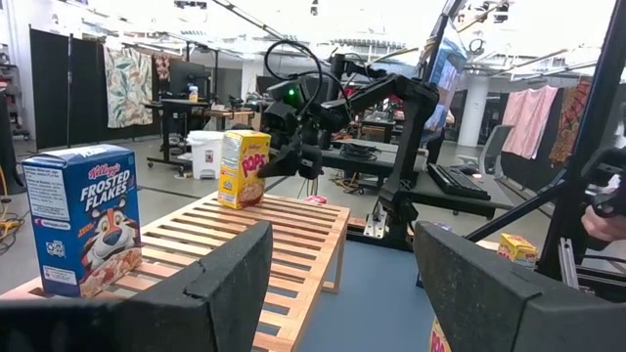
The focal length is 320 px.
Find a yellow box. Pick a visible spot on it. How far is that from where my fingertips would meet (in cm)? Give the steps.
Where the fingertips would meet: pixel (345, 234), depth ~ 11.0 cm
Yellow box: pixel (246, 143), depth ~ 50.5 cm
Forward = object depth - fingertip depth = 50.5 - 11.0 = 39.5 cm
Right of the fingertips ~ -12.0 cm
Down from the fingertips ~ -7.6 cm
Distance = sqrt(forward**2 + right**2 + down**2) = sqrt(39.5**2 + (-12.0)**2 + (-7.6)**2) = 42.0 cm
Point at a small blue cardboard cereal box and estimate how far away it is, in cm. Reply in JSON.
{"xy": [81, 180], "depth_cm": 25.3}
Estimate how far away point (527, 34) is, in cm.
468.3
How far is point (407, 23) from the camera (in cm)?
492.5
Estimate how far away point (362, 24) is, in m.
5.068
